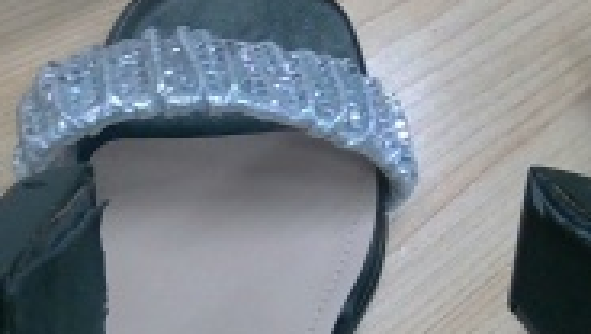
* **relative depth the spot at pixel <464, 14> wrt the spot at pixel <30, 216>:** 168 mm
